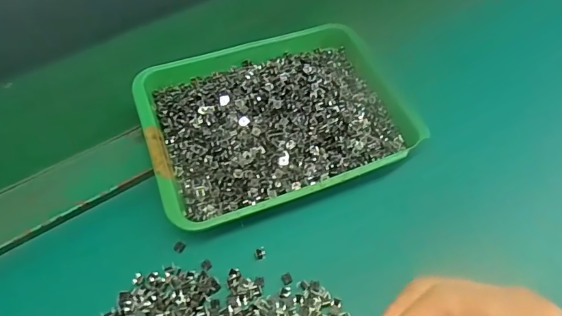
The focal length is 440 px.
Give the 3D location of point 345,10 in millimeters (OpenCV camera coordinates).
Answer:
(253, -577, 1721)

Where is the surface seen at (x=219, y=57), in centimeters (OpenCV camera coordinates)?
(-5.7, -9.4, 40.9)

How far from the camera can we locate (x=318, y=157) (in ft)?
1.159

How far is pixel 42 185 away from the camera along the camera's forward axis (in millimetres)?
357

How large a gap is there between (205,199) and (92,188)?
110 millimetres

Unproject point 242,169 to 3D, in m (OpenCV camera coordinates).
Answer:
(-0.029, 0.009, 0.338)

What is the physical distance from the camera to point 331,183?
33.2 centimetres

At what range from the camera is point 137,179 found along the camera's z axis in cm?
36.4

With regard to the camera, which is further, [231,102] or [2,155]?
[2,155]

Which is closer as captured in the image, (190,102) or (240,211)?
(240,211)

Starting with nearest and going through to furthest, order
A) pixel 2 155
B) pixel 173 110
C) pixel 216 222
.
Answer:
pixel 216 222, pixel 173 110, pixel 2 155

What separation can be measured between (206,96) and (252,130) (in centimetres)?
5.6

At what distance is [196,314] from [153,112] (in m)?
0.172

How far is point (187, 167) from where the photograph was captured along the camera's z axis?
0.351 meters

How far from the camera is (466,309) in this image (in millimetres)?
184

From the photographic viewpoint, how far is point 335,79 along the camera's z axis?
15.75 inches

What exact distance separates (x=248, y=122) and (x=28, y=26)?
0.308 meters

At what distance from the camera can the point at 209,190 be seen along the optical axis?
13.34 inches

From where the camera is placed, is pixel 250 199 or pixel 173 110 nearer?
pixel 250 199

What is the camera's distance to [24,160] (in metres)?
0.430

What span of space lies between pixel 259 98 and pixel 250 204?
0.328 feet

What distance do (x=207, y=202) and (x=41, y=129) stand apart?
0.233 meters

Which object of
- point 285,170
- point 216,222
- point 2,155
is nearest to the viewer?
point 216,222
